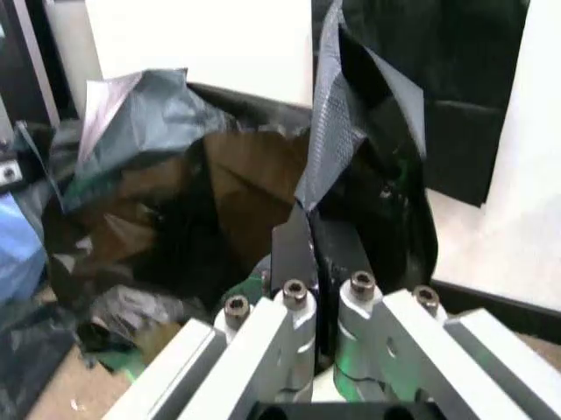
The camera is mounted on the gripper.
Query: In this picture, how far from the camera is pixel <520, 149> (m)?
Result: 0.466
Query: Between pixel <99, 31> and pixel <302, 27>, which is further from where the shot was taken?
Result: pixel <99, 31>
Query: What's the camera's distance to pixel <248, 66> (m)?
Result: 0.578
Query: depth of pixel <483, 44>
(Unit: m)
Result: 0.392
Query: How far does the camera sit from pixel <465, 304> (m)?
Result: 0.567
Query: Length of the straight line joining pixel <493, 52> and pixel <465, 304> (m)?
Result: 0.362
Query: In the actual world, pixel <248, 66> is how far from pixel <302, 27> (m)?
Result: 0.123
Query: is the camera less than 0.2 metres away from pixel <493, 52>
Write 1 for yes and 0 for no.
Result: 0
